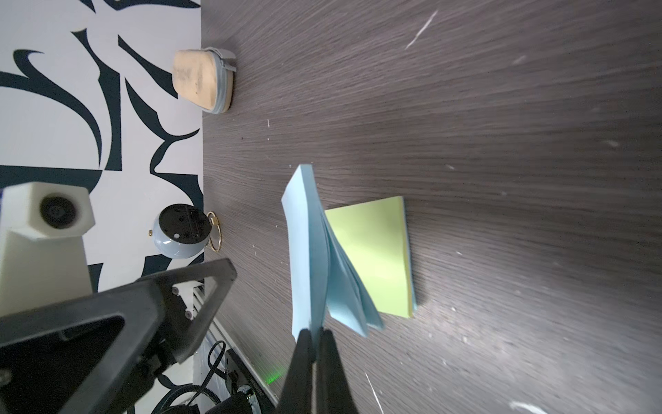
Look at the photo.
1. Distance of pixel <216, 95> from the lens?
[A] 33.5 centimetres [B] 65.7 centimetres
[A] 33.5 centimetres
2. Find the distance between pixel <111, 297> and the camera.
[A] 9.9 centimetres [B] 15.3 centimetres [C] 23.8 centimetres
[A] 9.9 centimetres
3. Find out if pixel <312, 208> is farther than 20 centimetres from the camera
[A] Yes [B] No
[B] No
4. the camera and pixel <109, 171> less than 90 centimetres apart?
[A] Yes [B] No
[A] Yes
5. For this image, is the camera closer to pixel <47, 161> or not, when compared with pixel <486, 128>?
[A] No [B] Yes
[A] No
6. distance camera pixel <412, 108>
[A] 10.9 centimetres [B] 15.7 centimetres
[B] 15.7 centimetres
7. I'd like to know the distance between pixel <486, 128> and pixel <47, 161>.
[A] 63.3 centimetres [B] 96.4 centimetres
[A] 63.3 centimetres
